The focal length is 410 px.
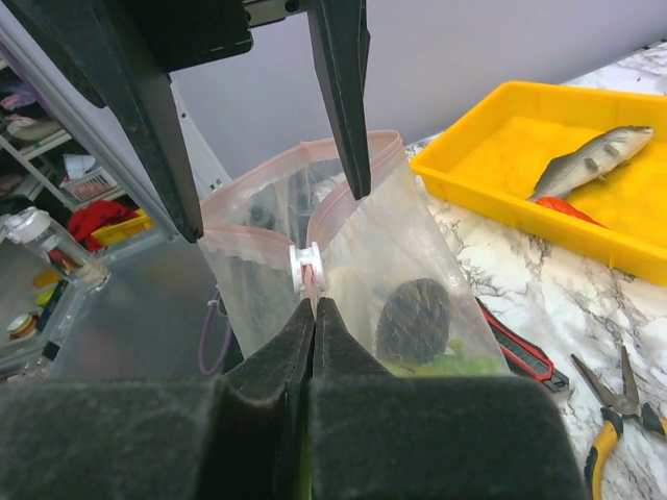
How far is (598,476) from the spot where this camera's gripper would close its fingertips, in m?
0.321

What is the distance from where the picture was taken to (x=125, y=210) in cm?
210.4

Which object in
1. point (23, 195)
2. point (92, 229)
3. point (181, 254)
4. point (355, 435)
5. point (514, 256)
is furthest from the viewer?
point (23, 195)

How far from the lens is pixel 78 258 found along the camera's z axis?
0.829 metres

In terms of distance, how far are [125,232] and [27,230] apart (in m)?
1.314

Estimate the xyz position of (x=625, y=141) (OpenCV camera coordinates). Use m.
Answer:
(0.369, -0.142, 0.516)

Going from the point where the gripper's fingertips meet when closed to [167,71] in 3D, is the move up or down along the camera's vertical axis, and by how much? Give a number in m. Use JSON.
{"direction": "up", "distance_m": 0.092}

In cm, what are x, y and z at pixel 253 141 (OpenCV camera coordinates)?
(-16.2, -21.8, 80.3)

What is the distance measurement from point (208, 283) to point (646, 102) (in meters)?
0.704

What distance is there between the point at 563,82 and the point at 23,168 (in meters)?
2.750

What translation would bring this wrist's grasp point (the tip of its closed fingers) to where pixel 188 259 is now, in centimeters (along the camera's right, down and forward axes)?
(-28.7, -0.4, 65.9)

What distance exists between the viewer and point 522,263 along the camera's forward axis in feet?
1.645

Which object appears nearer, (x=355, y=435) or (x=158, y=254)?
(x=355, y=435)

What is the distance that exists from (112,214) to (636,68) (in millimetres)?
2188

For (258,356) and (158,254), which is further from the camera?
(158,254)

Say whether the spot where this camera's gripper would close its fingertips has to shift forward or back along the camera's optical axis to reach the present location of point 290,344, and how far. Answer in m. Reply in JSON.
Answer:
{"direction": "back", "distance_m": 0.050}

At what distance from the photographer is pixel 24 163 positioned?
2.193m

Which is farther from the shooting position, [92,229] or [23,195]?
[23,195]

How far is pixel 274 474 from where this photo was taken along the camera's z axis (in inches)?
2.38

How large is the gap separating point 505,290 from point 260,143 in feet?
1.785

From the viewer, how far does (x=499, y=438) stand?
0.030 m

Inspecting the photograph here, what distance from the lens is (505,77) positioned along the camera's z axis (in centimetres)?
76.2

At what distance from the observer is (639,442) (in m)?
0.337

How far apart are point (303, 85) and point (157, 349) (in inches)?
20.45

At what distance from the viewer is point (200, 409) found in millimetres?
34

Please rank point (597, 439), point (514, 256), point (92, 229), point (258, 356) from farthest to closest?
point (92, 229) → point (514, 256) → point (597, 439) → point (258, 356)

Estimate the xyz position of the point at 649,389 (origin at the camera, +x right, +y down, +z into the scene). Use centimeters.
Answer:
(27.9, 12.2, 36.0)
